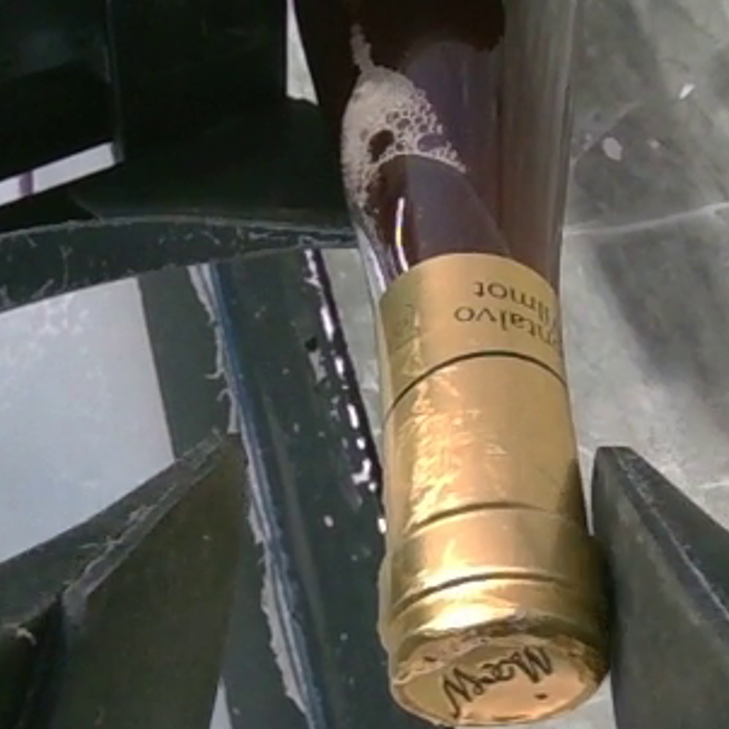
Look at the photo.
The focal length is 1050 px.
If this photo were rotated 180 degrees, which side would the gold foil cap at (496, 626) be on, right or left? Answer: Left
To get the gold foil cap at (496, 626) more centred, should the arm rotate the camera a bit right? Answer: Yes
